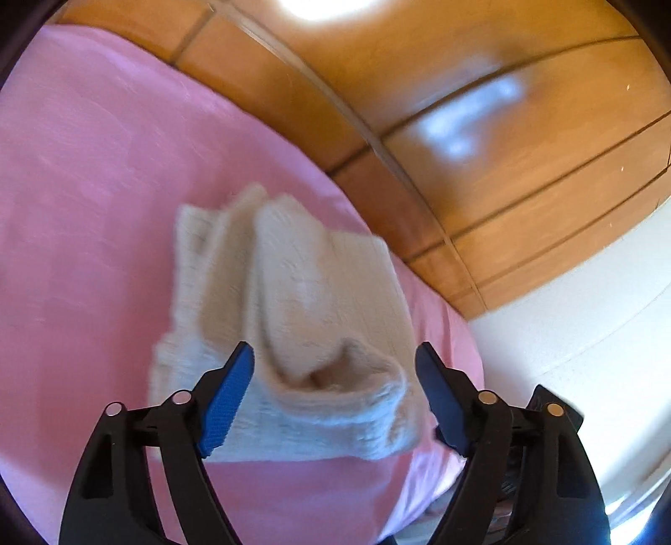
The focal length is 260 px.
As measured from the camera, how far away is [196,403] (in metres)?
0.069

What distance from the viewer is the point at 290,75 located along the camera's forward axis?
1.068 ft

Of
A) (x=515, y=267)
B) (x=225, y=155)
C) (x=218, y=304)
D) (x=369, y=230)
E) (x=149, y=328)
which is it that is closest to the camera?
(x=149, y=328)

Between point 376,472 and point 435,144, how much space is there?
1.887 feet

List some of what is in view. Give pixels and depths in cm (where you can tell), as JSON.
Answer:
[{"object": "cream knitted garment", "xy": [293, 302]}, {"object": "white wall", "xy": [587, 293]}, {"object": "wooden wardrobe", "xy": [482, 125], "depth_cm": 40.4}, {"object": "pink bedspread", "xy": [84, 209]}]

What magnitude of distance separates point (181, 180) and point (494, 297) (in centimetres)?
124.8

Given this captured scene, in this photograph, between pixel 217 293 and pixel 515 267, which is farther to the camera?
pixel 515 267

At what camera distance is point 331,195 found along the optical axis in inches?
19.33

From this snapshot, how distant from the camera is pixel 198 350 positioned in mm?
152

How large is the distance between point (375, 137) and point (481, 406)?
1.613 feet

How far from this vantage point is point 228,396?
8.2cm

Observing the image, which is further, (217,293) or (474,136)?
(474,136)

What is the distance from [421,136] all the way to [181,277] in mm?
484

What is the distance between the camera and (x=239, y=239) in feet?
0.727

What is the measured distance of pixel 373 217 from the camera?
0.618 meters

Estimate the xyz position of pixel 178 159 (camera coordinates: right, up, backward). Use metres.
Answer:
(-0.165, 0.125, -0.215)

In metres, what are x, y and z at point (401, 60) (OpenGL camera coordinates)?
(0.112, 0.368, -0.310)

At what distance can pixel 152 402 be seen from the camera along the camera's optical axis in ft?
0.404
